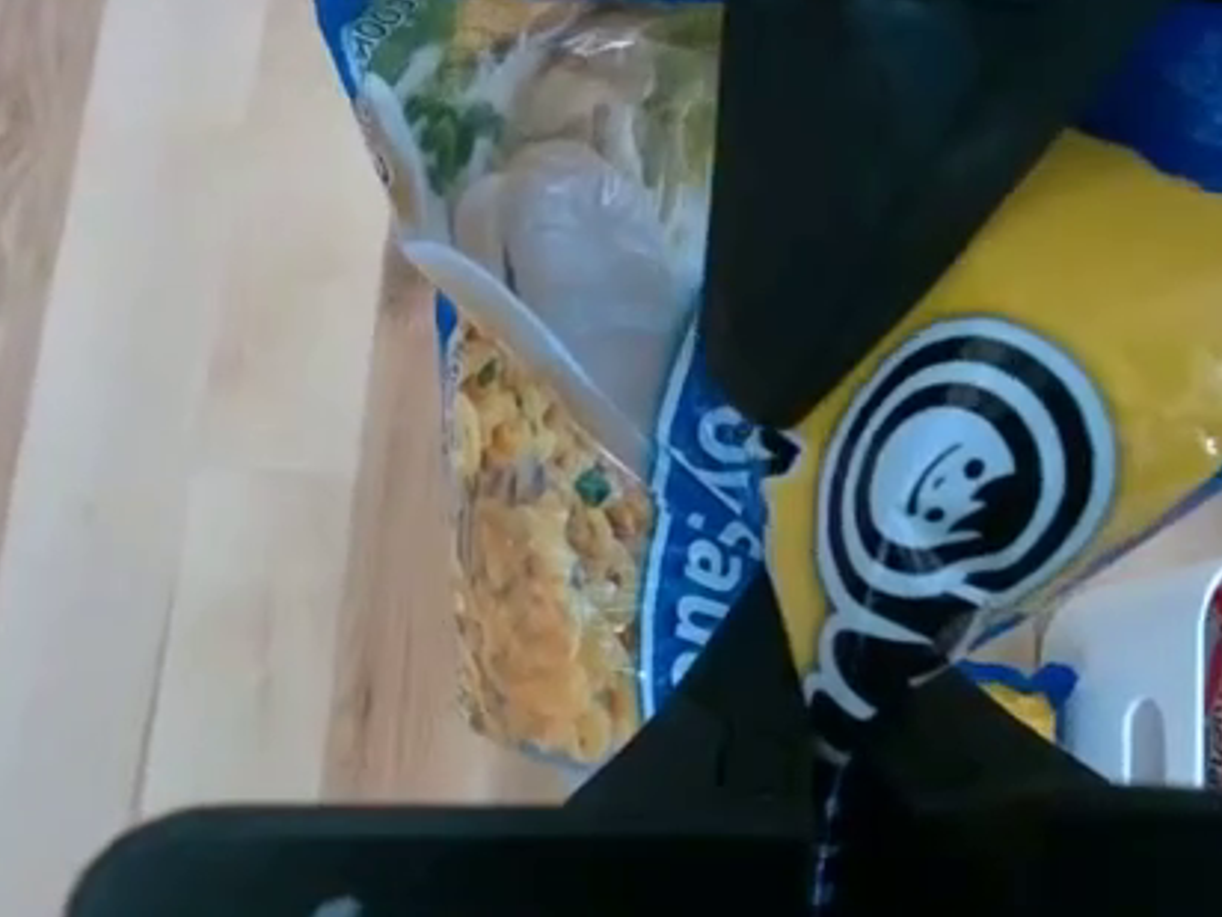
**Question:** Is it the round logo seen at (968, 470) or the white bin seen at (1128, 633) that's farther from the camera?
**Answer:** the white bin

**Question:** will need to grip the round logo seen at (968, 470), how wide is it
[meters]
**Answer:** approximately 0.021 m

